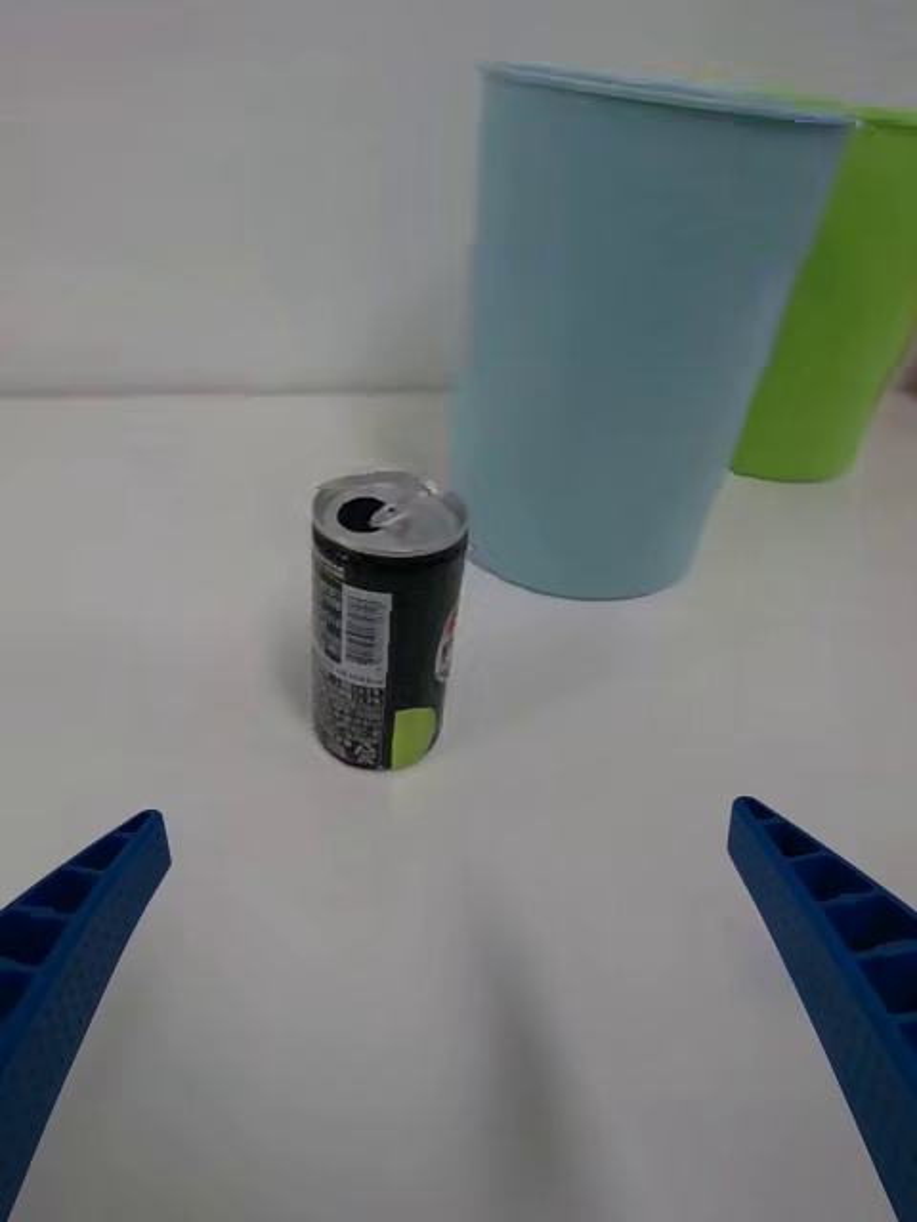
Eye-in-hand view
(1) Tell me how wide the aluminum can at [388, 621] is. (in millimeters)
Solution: I'd estimate 51 millimeters.
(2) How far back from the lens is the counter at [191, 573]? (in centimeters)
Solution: The counter at [191, 573] sits about 39.3 centimeters away.
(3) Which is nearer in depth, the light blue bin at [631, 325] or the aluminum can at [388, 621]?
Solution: The aluminum can is closest.
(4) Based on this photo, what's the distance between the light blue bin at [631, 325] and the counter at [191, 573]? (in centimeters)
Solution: About 24.8 centimeters, straight-line.
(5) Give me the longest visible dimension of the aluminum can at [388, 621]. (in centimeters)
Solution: My estimate is 11.3 centimeters.
